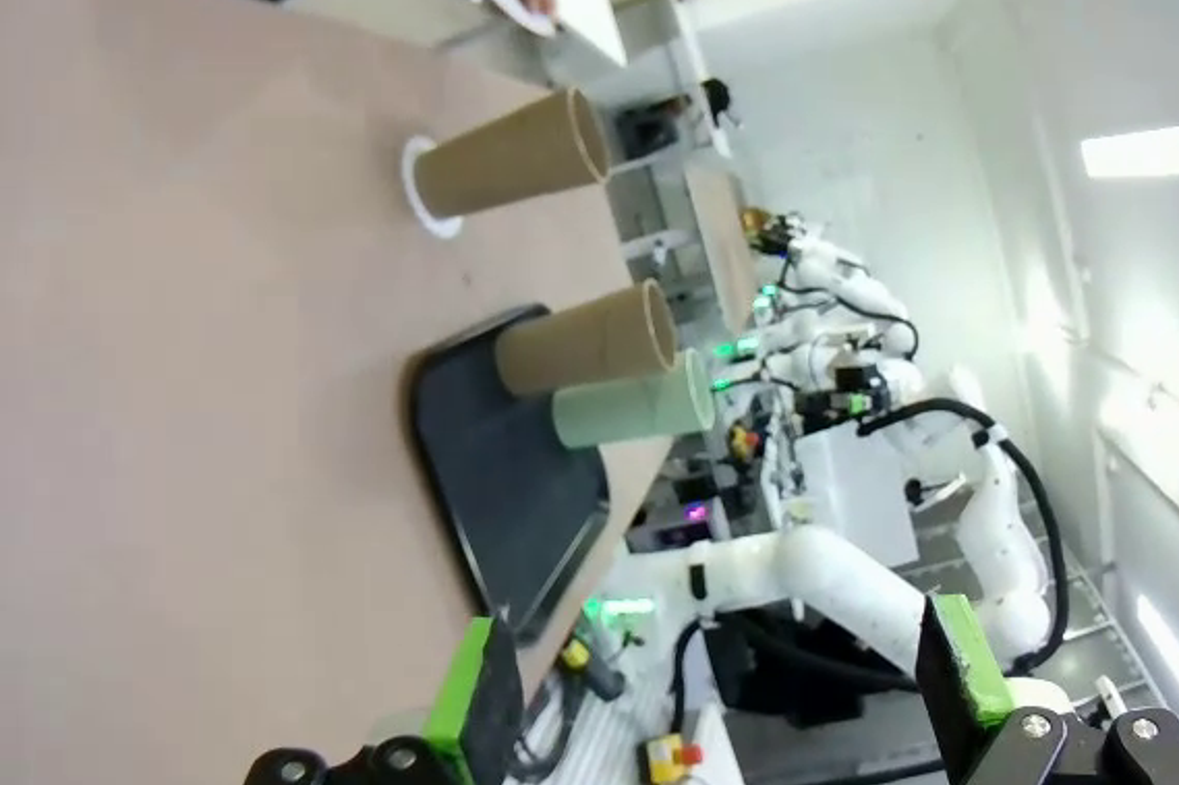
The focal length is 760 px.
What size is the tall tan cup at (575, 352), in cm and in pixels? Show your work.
Physical size ≈ 17.2 cm
Endpoints: (503, 377), (672, 321)
Size in pixels = √((672 − 503)² + (377 − 321)²) = 178 px
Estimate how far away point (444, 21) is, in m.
2.749
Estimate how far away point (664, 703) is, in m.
1.319
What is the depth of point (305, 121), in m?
0.492
